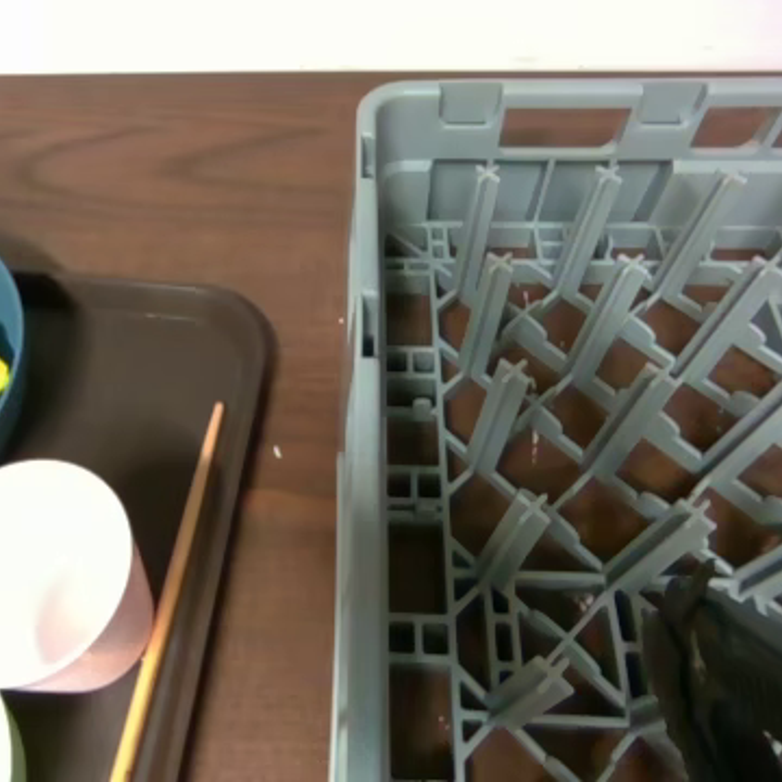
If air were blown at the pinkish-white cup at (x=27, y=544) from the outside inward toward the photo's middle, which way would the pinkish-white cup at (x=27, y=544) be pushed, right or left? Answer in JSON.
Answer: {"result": "right"}
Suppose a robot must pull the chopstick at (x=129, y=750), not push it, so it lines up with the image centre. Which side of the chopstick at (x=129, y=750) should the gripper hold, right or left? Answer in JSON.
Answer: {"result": "right"}
